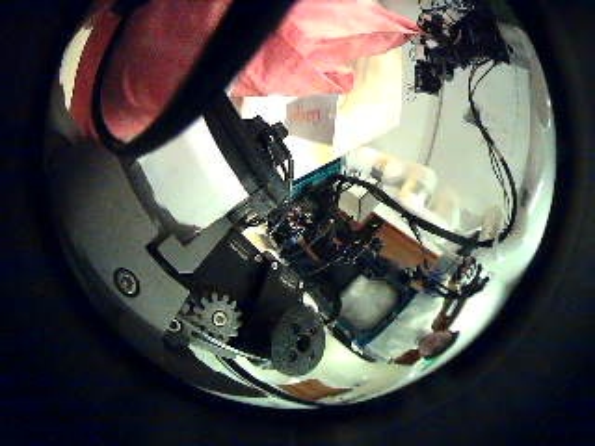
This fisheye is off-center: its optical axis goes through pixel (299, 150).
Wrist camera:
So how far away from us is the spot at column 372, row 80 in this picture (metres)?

0.410

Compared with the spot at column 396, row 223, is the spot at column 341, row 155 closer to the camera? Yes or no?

yes

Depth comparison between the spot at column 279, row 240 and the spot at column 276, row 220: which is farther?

spot at column 279, row 240

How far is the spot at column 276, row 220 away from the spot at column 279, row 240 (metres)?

0.249

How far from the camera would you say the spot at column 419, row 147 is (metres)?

0.944

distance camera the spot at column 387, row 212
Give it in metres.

1.365

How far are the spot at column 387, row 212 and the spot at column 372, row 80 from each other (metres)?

1.546

